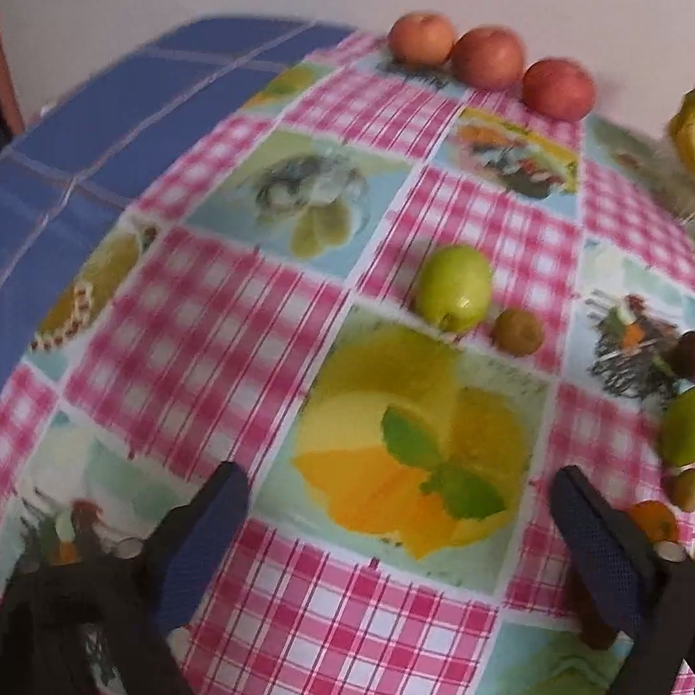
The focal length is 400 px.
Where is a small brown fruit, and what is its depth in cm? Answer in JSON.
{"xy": [517, 333], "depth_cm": 19.1}
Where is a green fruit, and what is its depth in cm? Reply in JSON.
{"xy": [691, 424], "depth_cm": 17.4}
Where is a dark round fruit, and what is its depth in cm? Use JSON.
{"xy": [691, 359], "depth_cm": 20.3}
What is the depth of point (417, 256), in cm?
22.5
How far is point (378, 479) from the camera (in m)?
0.168
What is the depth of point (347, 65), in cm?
32.0
